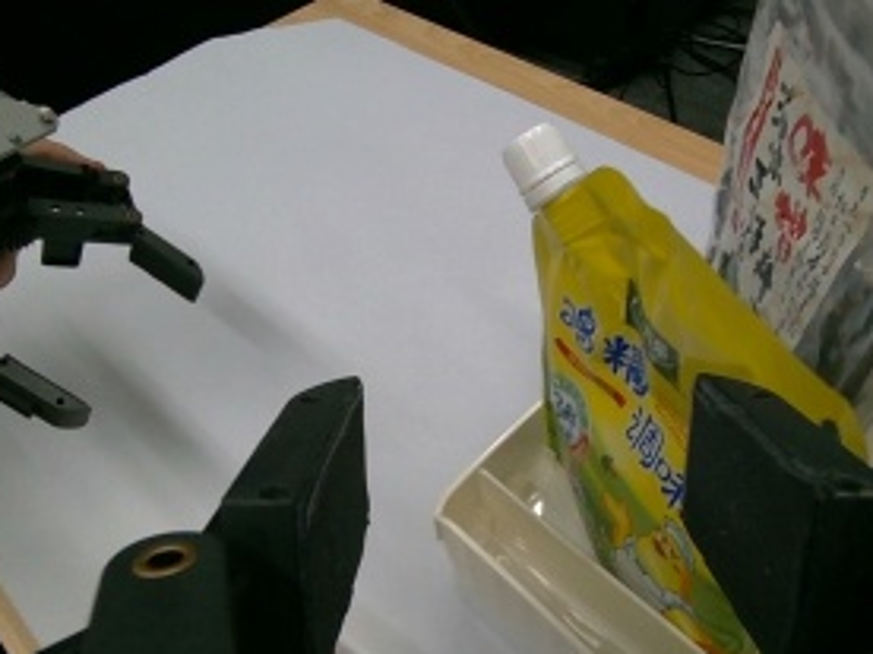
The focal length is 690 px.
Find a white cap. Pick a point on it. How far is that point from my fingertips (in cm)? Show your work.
Where the fingertips would meet: at (524, 420), depth: about 11.2 cm
White cap: at (539, 156), depth: about 20.7 cm
Forward = object depth - fingertip depth = 20.7 - 11.2 = 9.5 cm
Right of the fingertips: about 1.2 cm
Down from the fingertips: about -7.4 cm
Straight-line distance = sqrt(forward^2 + right^2 + down^2) = sqrt(9.5^2 + 1.2^2 + (-7.4)^2) = 12.1 cm
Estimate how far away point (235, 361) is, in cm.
43.4
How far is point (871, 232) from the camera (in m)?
0.195
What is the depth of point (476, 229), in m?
0.497
